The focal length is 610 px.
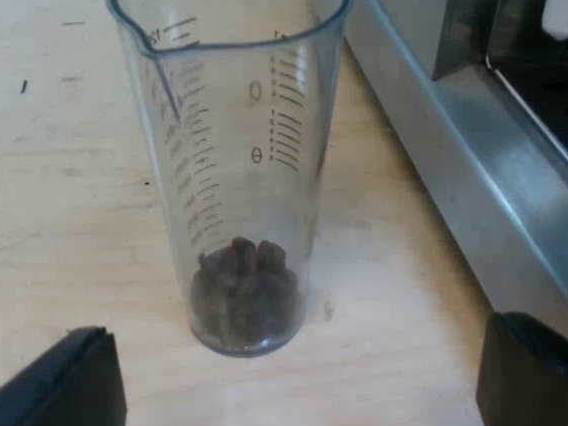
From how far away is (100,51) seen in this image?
0.341 m

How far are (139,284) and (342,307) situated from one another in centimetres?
7.3

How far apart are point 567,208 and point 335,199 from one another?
10.1 centimetres

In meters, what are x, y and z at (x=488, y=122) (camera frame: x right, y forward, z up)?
(0.068, 0.205, 0.030)

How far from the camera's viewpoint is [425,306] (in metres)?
0.214

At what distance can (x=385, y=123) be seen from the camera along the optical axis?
0.296 meters

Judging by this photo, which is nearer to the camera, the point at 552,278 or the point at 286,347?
the point at 552,278

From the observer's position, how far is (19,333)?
20.3 centimetres

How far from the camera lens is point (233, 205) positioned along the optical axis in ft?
0.486

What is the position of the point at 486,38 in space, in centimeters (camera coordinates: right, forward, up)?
(7.2, 22.1, 6.2)

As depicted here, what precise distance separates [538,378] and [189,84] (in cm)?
8.1

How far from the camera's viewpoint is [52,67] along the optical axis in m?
0.327

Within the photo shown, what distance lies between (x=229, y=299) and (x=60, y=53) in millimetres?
222

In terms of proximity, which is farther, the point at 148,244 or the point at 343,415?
the point at 148,244

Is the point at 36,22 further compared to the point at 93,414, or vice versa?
the point at 36,22

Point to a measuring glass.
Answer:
(235,176)

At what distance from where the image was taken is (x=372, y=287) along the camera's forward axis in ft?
0.721

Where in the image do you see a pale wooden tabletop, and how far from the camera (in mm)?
(44, 225), 240 mm

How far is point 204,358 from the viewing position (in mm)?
197
